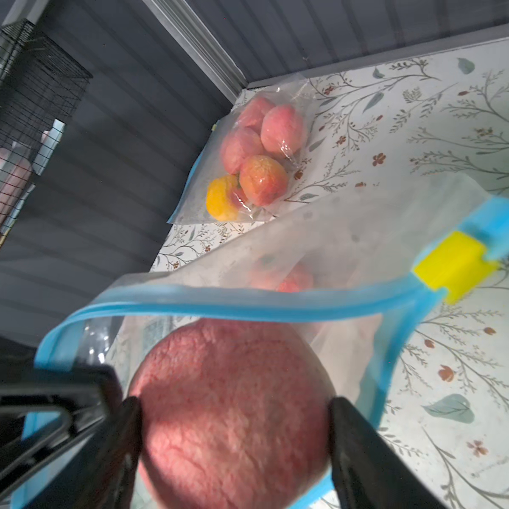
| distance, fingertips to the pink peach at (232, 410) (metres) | 0.016 |
